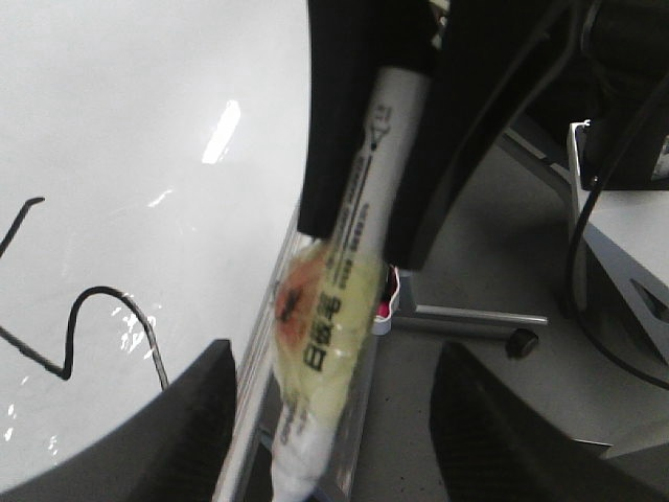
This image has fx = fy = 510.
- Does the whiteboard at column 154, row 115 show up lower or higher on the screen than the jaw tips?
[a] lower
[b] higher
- [b] higher
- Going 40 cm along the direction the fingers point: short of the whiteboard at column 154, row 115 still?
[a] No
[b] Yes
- [a] No
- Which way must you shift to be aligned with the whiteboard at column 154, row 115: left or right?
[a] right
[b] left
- [b] left
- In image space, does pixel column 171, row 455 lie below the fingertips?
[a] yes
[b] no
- [a] yes
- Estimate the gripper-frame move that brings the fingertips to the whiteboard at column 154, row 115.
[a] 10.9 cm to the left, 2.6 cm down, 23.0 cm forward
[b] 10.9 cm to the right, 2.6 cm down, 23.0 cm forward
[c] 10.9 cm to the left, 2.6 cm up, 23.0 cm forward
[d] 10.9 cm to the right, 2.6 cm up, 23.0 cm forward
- [c] 10.9 cm to the left, 2.6 cm up, 23.0 cm forward
